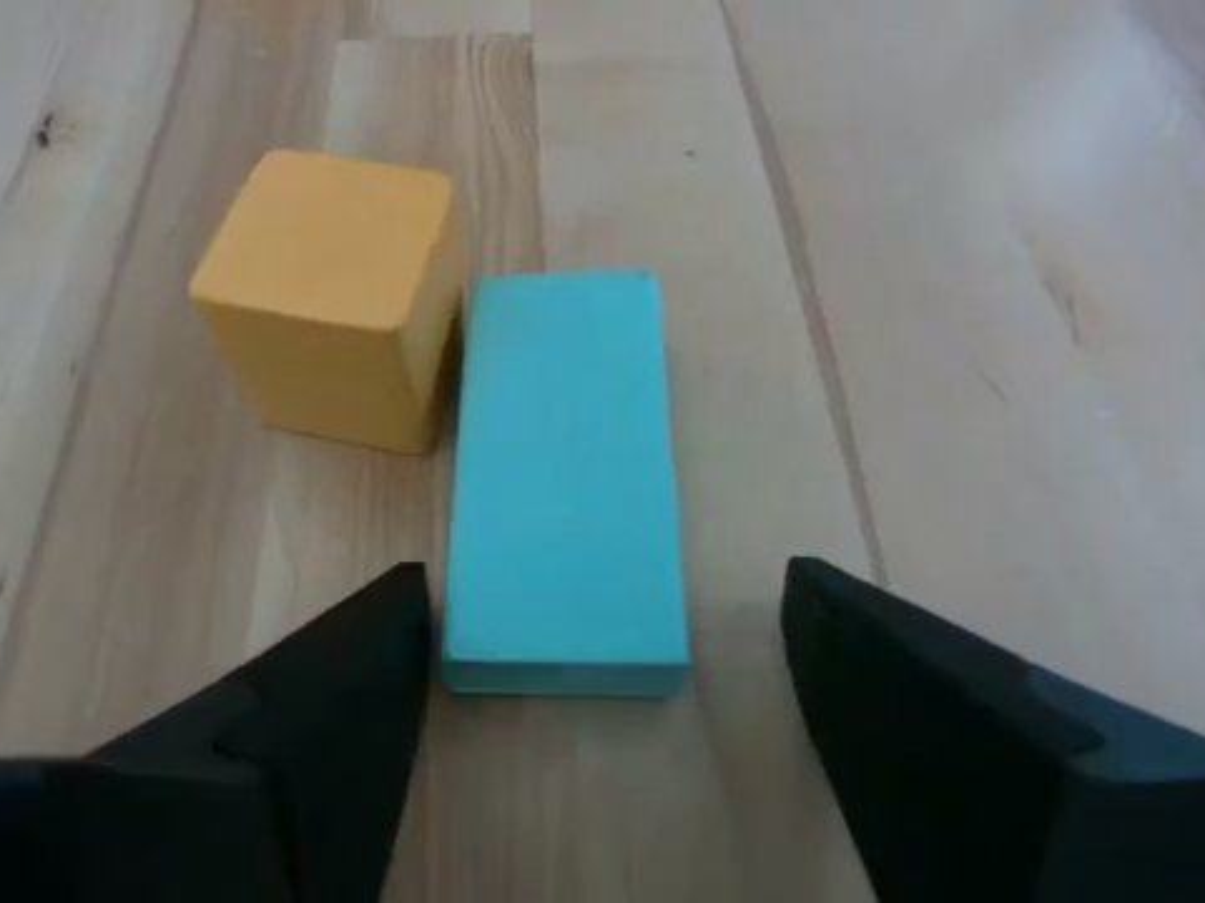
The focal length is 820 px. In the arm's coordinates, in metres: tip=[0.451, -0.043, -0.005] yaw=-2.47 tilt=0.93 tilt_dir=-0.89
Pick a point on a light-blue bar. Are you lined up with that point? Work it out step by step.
Light-blue bar: at (563, 477)
Where the gripper would land if lowered vertically: (605, 601)
Offset right in the picture ≈ -0.005 m
Offset up in the picture ≈ 0.011 m
Picture right, in the arm's axes = (cos(yaw), sin(yaw)) = (cos(-2.47), sin(-2.47)) = (-0.783, -0.622)
Picture up, in the arm's axes = (-sin(yaw), cos(yaw)) = (0.622, -0.783)
Move = offset right · picture right + offset up · picture up = -0.005 · (-0.783, -0.622) + 0.011 · (0.622, -0.783) = (0.011, -0.006) m
Target = tip + move = (0.451, -0.043) + (0.011, -0.006) = (0.462, -0.049) m
Length of the move = √(0.011² + (-0.006)²) = 0.013 m
Lined up (within 0.02 m)? 0.013 < 0.02, so yes
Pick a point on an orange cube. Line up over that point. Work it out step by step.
Orange cube: at (330, 297)
Where the gripper would land if lowered vertically: (605, 601)
Offset right in the picture ≈ -0.035 m
Offset up in the picture ≈ 0.029 m
Picture right, in the arm's axes = (cos(yaw), sin(yaw)) = (cos(-2.47), sin(-2.47)) = (-0.783, -0.622)
Picture up, in the arm's axes = (-sin(yaw), cos(yaw)) = (0.622, -0.783)
Move = offset right · picture right + offset up · picture up = -0.035 · (-0.783, -0.622) + 0.029 · (0.622, -0.783) = (0.045, -0.001) m
Target = tip + move = (0.451, -0.043) + (0.045, -0.001) = (0.496, -0.044) m
Length of the move = √(0.045² + (-0.001)²) = 0.045 m
Lined up before moving (within 0.02 m)? 0.045 ≥ 0.02, so no
